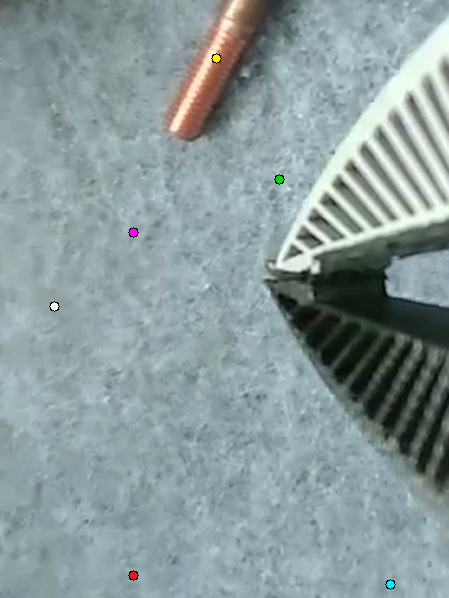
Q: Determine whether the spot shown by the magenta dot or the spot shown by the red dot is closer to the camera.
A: The spot shown by the magenta dot
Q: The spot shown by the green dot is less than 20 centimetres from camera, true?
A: Yes
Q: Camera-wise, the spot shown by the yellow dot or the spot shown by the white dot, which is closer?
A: The spot shown by the yellow dot
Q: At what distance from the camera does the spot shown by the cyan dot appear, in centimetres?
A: About 20.6 centimetres
